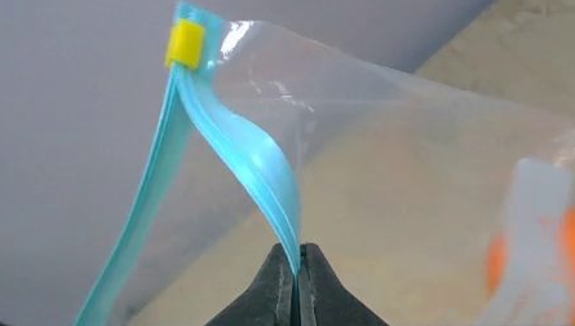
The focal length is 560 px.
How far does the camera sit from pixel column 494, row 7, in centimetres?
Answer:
66.4
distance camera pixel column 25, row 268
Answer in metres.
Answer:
0.601
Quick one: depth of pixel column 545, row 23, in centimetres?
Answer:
61.3
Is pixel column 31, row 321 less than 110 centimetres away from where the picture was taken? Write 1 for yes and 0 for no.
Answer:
1
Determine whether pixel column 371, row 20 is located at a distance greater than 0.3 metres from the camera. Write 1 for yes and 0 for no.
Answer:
1
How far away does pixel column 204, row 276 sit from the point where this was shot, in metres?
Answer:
0.650
